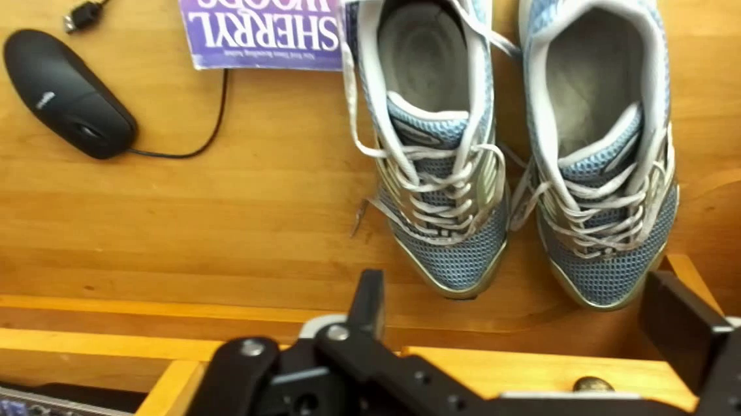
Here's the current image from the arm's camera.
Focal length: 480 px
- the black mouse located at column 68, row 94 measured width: 5.7 cm
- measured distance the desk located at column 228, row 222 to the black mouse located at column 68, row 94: 15.7 cm
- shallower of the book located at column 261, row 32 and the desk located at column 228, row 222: the book
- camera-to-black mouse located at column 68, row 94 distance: 37.0 cm
